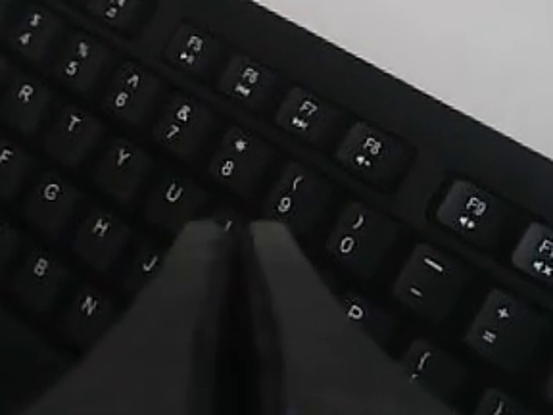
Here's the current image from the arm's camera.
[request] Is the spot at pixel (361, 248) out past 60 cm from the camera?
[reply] no
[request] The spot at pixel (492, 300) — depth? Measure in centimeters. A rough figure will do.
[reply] Around 23 cm.
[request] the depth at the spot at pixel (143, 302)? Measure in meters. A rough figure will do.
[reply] The spot at pixel (143, 302) sits about 0.09 m away.
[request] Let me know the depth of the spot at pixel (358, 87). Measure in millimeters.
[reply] 246 mm.
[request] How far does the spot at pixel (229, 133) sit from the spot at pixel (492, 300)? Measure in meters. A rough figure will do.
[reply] Estimated: 0.08 m.
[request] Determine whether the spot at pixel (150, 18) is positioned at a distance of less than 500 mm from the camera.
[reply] yes
